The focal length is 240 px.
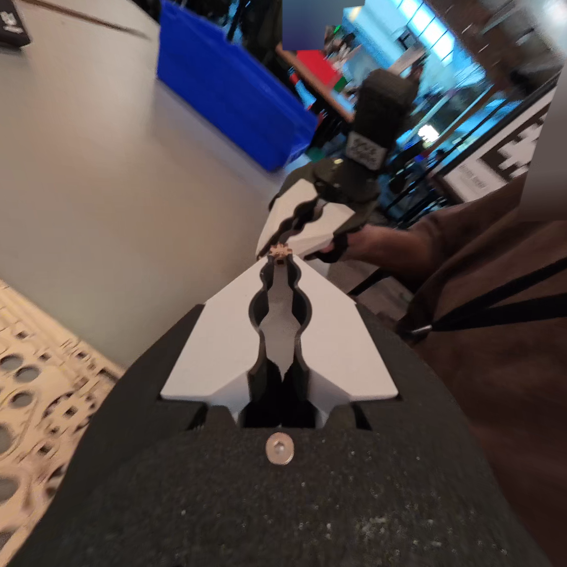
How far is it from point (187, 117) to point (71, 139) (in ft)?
0.78

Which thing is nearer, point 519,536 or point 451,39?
point 519,536

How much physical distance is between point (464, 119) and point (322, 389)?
6582 millimetres

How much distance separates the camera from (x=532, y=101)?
50.6 cm

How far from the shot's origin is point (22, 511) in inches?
4.05

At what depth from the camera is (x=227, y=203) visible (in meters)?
0.34

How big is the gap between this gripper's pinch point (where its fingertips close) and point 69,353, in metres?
0.14

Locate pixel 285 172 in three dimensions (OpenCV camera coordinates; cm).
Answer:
(0.4, -25.0, 53.7)

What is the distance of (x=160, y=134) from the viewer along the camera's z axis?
33.9cm

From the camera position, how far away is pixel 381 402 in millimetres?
63

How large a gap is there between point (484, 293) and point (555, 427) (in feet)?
0.45

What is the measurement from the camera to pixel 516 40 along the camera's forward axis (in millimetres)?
3929

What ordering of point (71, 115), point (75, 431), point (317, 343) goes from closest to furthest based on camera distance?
point (317, 343) → point (75, 431) → point (71, 115)

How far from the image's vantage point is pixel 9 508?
0.10 meters

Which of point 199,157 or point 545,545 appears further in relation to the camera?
point 199,157

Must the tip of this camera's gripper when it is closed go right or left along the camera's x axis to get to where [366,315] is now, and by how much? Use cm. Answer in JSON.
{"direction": "right", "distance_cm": 3.2}

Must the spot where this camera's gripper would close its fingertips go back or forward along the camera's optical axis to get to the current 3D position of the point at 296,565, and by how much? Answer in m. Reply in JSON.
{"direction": "back", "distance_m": 0.116}

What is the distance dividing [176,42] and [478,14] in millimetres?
6666

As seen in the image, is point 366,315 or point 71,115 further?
point 71,115

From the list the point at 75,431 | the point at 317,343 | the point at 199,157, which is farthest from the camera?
the point at 199,157

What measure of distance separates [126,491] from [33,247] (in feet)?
0.66

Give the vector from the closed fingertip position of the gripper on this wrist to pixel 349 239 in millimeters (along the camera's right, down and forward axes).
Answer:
(85, -42, 153)

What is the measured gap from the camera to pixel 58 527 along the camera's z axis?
4.3 cm

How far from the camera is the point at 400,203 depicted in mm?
4240

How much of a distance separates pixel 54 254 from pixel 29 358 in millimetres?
79

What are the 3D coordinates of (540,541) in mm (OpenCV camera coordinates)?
(153, 154, 141)

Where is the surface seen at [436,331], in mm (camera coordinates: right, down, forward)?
(192, 60, 298)
